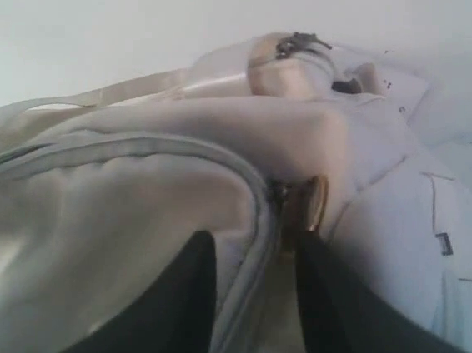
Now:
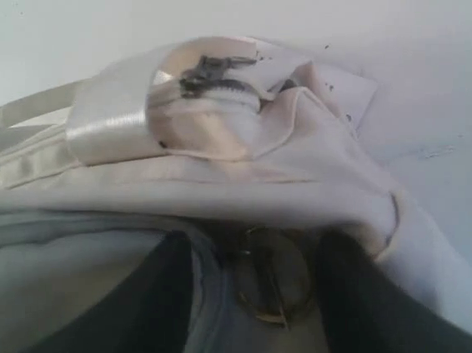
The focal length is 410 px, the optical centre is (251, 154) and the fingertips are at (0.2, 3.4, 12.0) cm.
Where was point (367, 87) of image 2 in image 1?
[420, 84]
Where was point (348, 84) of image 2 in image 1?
[404, 82]
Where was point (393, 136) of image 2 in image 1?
[441, 126]
